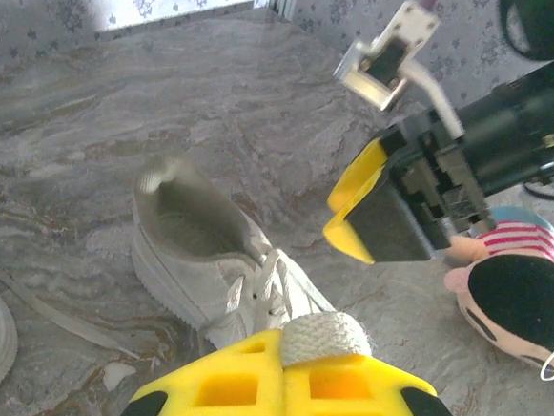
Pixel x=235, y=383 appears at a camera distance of 7.2 centimetres.
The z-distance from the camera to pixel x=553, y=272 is 30.7 centimetres.
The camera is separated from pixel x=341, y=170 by 46.8 centimetres.
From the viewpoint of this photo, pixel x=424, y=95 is 65.0 centimetres away.
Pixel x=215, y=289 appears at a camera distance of 23.2 centimetres.
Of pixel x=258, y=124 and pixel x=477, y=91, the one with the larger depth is pixel x=477, y=91.
